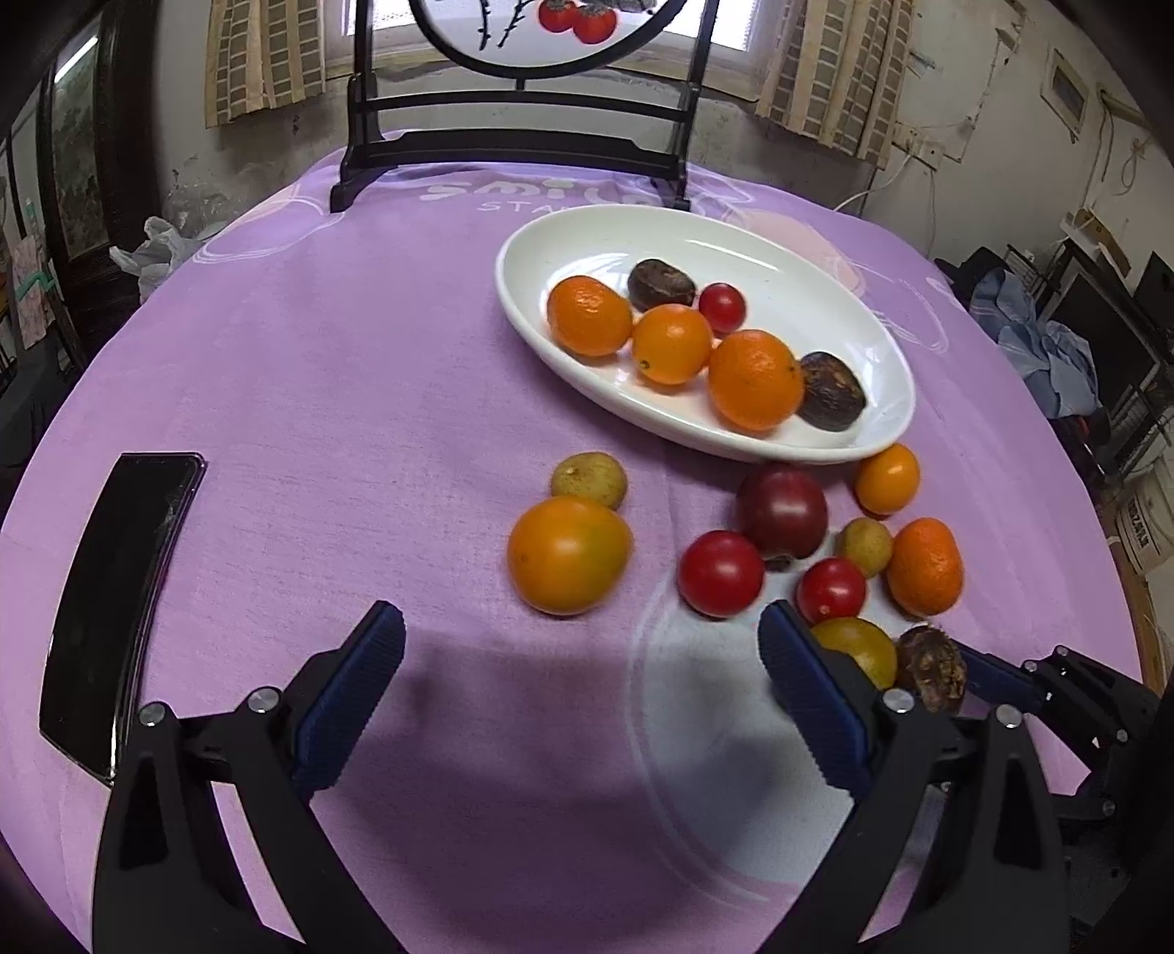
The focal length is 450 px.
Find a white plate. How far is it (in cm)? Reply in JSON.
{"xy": [797, 303], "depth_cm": 29.2}
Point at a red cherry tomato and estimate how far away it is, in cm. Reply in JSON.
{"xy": [723, 571], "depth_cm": 14.1}
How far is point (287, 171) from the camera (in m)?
0.780
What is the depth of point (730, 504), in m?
0.183
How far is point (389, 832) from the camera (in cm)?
9.7
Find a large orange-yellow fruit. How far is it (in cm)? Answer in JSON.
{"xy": [569, 551], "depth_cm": 13.1}
